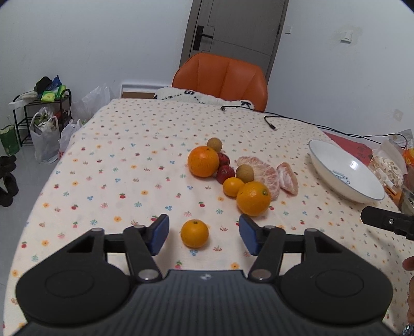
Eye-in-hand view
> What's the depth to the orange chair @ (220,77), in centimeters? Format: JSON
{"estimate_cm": 91.2}
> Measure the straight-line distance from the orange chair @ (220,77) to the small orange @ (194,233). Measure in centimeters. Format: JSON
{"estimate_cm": 93.3}
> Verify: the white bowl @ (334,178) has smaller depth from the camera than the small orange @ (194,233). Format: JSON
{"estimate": false}
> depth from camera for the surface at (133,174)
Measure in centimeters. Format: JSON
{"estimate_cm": 23.0}
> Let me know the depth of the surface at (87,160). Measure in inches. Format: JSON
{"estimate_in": 9.1}
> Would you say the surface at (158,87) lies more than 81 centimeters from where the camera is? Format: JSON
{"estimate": true}
